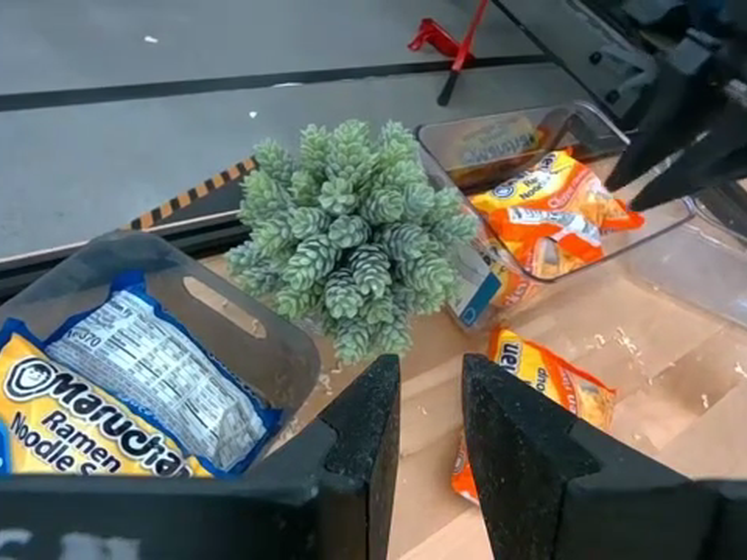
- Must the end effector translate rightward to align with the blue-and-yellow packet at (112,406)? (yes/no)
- no
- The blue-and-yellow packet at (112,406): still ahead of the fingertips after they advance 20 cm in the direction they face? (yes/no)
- no
